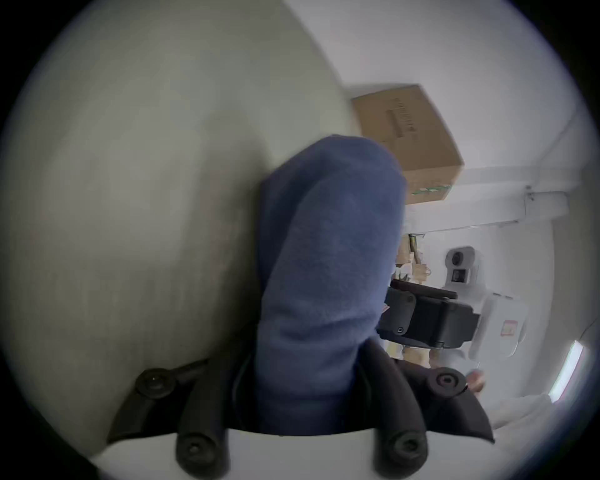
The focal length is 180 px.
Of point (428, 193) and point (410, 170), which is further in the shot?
point (428, 193)

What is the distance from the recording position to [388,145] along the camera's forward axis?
74.3 cm

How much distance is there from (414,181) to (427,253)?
2431mm

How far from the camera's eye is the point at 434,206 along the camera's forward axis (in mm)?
1881

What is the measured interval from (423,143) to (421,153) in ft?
0.218

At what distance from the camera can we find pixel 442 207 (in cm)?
188.4

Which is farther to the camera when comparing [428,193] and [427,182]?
[428,193]

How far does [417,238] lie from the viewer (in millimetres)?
2627

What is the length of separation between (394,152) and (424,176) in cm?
19.3

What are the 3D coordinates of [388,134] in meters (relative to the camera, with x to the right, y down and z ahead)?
(0.459, -0.550, 0.742)

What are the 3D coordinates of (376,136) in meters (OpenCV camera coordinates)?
(0.397, -0.547, 0.776)

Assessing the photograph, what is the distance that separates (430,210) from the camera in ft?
6.488

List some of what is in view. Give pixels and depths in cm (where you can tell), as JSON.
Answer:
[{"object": "brown cardboard box", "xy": [409, 135], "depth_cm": 68.6}, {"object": "folded blue fabric shirt", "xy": [324, 259]}]

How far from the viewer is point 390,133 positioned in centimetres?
73.9

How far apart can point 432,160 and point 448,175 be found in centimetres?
15.1

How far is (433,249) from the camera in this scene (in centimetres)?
247.3

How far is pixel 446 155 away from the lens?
0.589 metres
